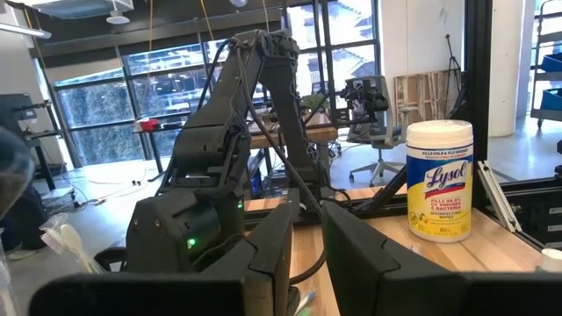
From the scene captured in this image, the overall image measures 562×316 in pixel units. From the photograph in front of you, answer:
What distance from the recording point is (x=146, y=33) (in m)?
4.451

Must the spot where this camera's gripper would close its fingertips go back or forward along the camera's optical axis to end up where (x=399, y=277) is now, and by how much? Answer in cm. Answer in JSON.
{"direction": "back", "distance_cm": 5.5}

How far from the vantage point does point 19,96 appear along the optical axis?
3.475m

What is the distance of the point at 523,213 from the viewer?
0.610 meters

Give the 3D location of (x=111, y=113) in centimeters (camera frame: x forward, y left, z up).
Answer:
(476.2, 289.8, 79.4)

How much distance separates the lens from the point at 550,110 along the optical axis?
371.8 centimetres

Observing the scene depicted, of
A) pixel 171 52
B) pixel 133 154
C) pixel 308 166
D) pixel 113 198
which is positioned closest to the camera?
pixel 308 166

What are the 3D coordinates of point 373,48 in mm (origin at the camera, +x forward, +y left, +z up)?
(4549, -1460, 1801)

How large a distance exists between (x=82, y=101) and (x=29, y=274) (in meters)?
3.379

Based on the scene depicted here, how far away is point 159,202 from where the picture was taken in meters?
0.238

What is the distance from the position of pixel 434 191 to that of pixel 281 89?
0.324 meters

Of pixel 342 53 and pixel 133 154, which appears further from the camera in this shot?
pixel 133 154

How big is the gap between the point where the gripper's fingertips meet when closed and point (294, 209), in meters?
0.593

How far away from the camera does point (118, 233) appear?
274.7cm

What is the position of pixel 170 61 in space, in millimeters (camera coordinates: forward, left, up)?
(4558, 1804, 1593)

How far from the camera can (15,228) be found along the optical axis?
2730mm

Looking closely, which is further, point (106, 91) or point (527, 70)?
point (106, 91)

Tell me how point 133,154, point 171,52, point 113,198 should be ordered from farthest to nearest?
point 133,154
point 171,52
point 113,198

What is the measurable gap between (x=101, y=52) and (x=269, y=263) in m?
5.615

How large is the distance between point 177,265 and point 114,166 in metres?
5.450

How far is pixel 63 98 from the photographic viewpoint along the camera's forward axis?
4.696m

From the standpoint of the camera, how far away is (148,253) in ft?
0.778

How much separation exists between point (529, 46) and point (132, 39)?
5.784 m

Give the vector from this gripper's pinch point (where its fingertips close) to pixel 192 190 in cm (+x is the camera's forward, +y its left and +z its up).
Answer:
(16.9, 9.8, -1.0)

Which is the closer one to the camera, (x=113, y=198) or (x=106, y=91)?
(x=113, y=198)

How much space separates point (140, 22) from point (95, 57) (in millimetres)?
948

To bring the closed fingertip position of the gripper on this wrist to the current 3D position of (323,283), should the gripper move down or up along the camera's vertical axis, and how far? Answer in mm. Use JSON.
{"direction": "down", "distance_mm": 181}
